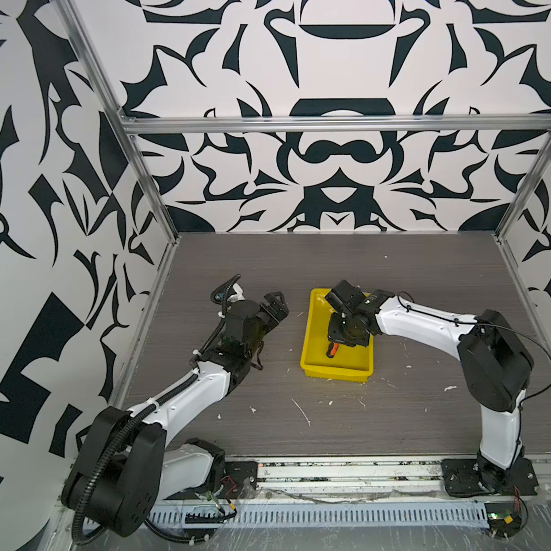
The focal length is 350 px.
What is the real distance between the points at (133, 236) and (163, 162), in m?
0.240
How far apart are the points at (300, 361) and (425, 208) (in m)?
0.696
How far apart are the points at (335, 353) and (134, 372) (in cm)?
54.1
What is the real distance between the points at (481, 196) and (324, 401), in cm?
84.1
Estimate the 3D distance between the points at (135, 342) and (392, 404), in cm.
75.5
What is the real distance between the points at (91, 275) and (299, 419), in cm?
61.9
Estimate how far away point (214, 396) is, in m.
0.592
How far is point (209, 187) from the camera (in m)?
1.139
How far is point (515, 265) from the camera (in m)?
1.209
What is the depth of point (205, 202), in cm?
117.9
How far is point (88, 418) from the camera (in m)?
0.438
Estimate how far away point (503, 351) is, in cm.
54.5
